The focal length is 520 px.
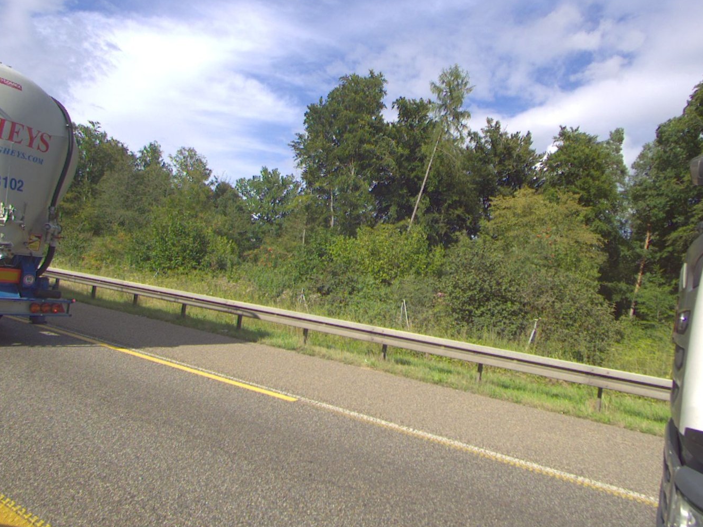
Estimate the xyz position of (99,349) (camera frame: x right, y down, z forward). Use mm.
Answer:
(-3875, 1288, 8091)

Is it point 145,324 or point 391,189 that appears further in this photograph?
point 391,189

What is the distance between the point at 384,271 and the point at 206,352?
55.1ft

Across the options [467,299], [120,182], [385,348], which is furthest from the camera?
[120,182]

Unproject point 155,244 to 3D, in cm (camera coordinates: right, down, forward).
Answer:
(-955, -86, 2578)

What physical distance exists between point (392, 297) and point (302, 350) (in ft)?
33.8

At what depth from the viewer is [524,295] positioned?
16.0 m

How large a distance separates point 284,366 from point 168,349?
2018 millimetres

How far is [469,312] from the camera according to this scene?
16.6 metres

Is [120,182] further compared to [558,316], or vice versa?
[120,182]

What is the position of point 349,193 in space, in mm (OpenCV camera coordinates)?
(-197, -6809, 53782)

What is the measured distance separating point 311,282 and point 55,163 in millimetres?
16395

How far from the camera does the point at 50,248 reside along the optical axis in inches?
311

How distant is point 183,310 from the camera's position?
16.2m

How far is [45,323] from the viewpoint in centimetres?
802

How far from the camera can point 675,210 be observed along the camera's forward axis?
55.1 meters

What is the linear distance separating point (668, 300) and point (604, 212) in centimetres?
1048

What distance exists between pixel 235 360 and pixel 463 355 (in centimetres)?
397

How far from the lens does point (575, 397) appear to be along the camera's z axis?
924 cm

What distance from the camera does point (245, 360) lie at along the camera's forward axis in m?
8.75

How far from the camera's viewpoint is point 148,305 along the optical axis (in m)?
16.7

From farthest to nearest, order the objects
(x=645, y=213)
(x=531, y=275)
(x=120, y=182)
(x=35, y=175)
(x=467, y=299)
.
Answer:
(x=120, y=182), (x=645, y=213), (x=531, y=275), (x=467, y=299), (x=35, y=175)

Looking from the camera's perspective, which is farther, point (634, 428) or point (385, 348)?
point (385, 348)
